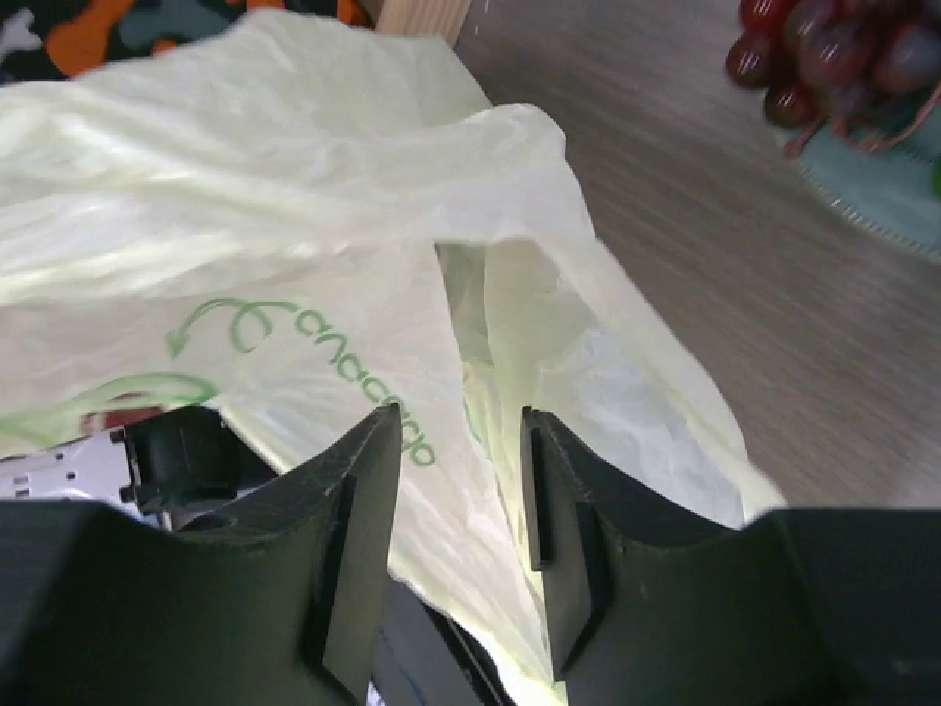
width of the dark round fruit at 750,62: 1.7 centimeters
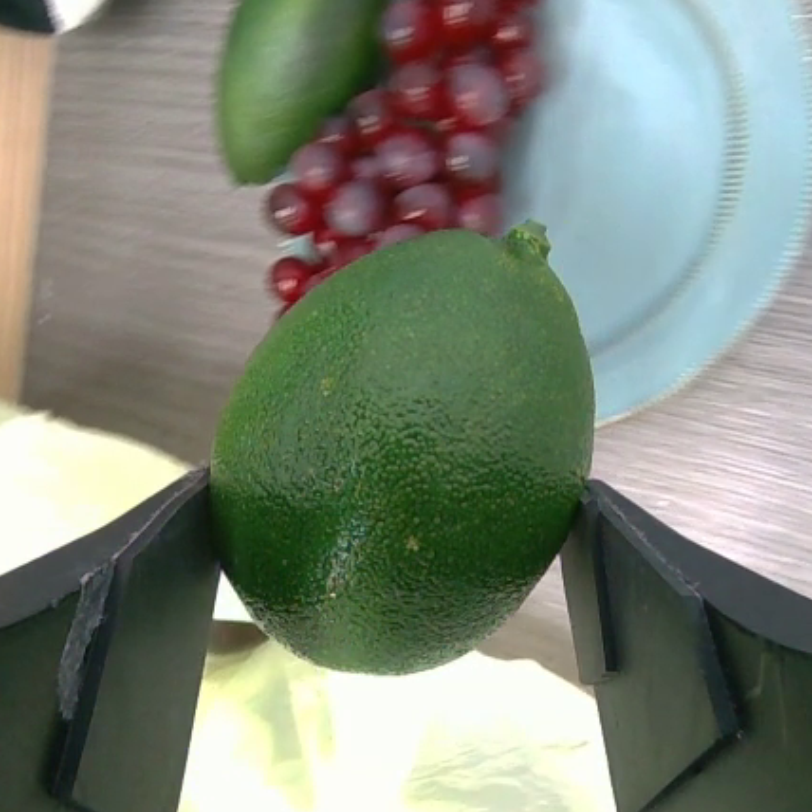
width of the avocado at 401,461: 6.5 centimeters
